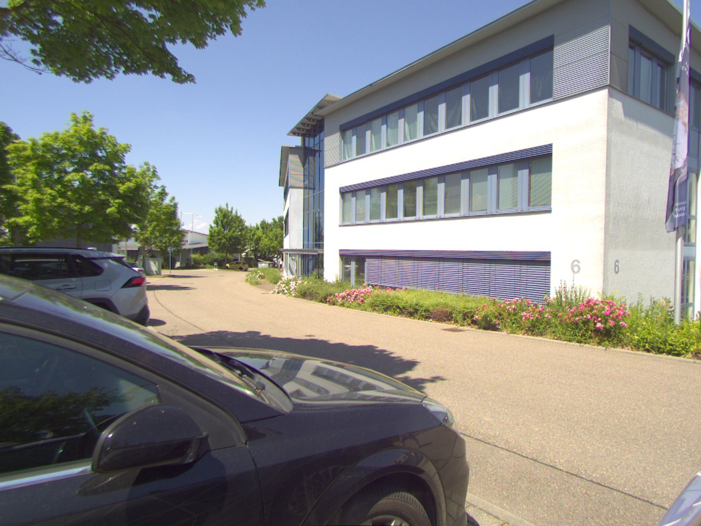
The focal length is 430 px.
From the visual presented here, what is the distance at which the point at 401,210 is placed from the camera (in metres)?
19.3

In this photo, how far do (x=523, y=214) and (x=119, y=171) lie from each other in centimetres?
2014

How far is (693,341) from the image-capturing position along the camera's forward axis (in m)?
7.51

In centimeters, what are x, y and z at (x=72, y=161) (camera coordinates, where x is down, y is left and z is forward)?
(-479, 1360, 2166)

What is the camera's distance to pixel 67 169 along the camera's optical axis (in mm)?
22589

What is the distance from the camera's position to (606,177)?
11.9 meters

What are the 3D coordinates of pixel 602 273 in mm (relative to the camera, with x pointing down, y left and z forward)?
(286, -7047, 11961)

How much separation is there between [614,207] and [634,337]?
513cm

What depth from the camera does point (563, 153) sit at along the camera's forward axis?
42.1 ft

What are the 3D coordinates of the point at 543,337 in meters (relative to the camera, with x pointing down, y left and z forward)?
(1.54, -4.16, 9.22)

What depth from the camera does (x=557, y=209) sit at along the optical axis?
42.8 ft

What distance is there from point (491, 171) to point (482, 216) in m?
1.58

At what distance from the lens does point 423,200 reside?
18.1 metres

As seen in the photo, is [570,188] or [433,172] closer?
[570,188]

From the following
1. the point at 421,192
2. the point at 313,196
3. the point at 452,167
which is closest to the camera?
the point at 452,167

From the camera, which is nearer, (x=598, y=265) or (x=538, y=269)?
(x=598, y=265)

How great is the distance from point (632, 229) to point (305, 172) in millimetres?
23577

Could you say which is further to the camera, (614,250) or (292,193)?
(292,193)

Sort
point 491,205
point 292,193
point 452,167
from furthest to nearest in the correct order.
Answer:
point 292,193 → point 452,167 → point 491,205

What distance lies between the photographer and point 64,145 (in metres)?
21.4

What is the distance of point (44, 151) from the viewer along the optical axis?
67.9 feet

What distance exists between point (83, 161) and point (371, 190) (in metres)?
14.4

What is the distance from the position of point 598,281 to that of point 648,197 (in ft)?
11.6
